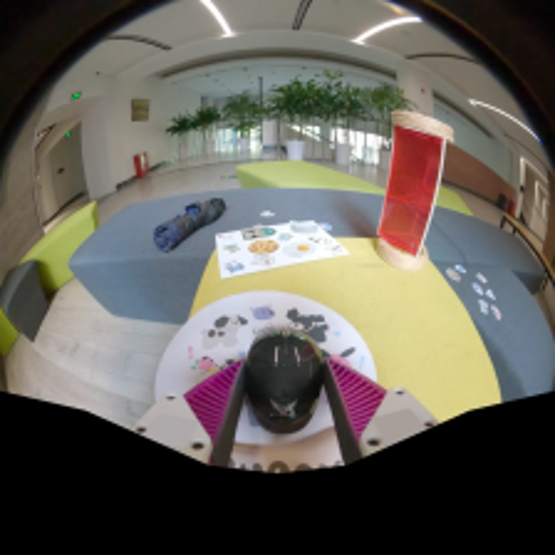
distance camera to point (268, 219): 57 centimeters
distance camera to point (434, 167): 21 centimeters
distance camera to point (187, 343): 22 centimeters
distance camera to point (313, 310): 25 centimeters
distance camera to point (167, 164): 474 centimeters
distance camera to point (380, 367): 19 centimeters
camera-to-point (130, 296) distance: 61 centimeters
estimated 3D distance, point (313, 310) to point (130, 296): 65 centimeters
